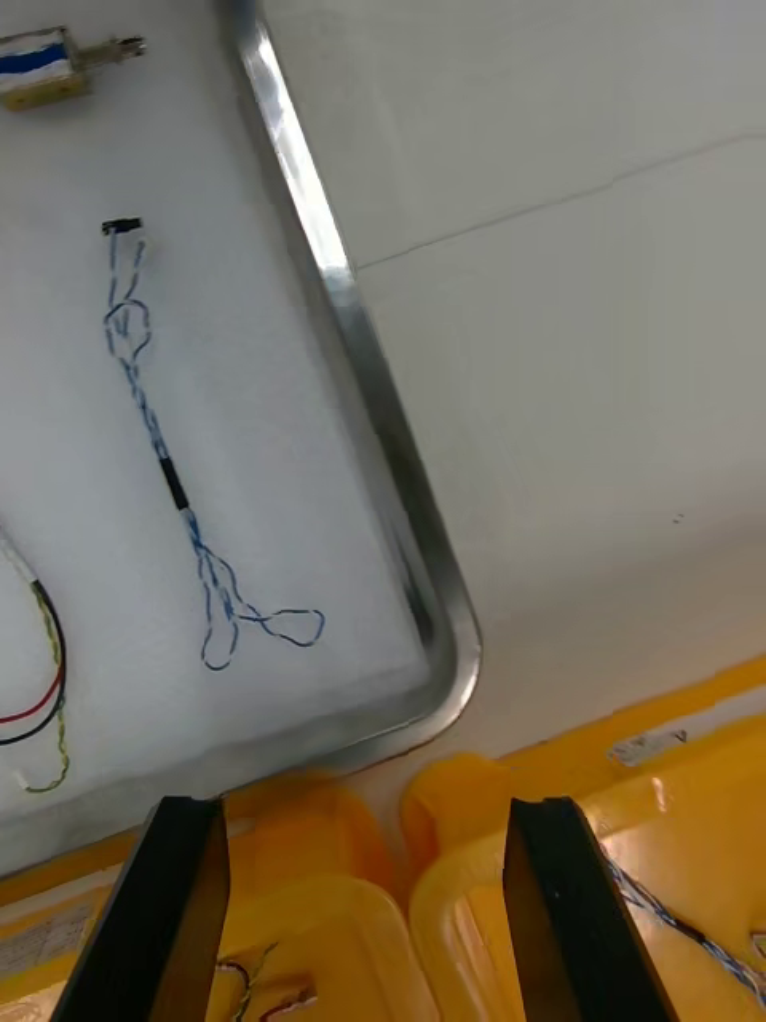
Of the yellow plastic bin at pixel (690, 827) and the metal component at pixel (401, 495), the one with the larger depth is the yellow plastic bin.
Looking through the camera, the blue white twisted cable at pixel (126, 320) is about 23.4 centimetres away.
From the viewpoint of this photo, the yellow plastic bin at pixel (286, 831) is 24.5 centimetres away.
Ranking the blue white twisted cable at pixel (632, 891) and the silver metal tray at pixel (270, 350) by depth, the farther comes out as the blue white twisted cable.
